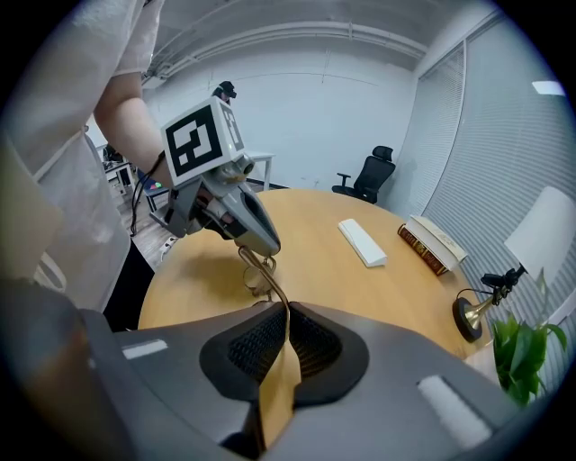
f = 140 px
Is the spot at pixel <376, 167> farther from the camera than the spot at pixel <210, 279>, or is it the other way around? -> the spot at pixel <376, 167>
Range to the spot at pixel <356, 189>? -> 1.97 metres
distance camera the spot at pixel <271, 146> -> 2.30 metres
Find the depth of the spot at pixel <327, 323>. -> 0.07 metres
Report the depth value at the spot at pixel <362, 127>. -> 1.60 metres
How far away from the viewer does the spot at pixel <191, 157> sit? -> 0.09 metres
